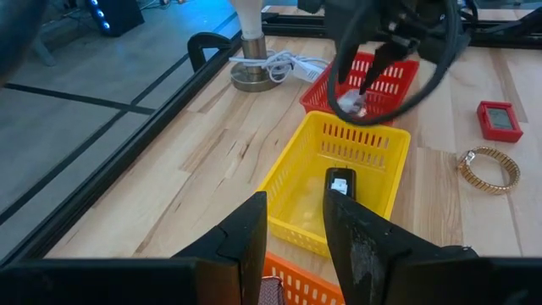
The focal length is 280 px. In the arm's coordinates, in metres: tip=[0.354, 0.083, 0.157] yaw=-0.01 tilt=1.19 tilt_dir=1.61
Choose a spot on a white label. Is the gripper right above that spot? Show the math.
White label: at (340, 183)
Where the gripper would land: below the picture
Offset right in the picture ≈ 0.043 m
Offset up in the picture ≈ 0.116 m
Picture right, in the arm's axes = (cos(yaw), sin(yaw)) = (cos(-0.01), sin(-0.01)) = (1.000, -0.010)
Picture up, in the arm's axes = (-sin(yaw), cos(yaw)) = (0.010, 1.000)
Move = offset right · picture right + offset up · picture up = 0.043 · (1.000, -0.010) + 0.116 · (0.010, 1.000) = (0.044, 0.116) m
Target = tip + move = (0.354, 0.083) + (0.044, 0.116) = (0.398, 0.199) m
Distance to move = √(0.044² + 0.116²) = 0.124 m
Lined up (within 0.02 m)? 0.124 ≥ 0.02, so no
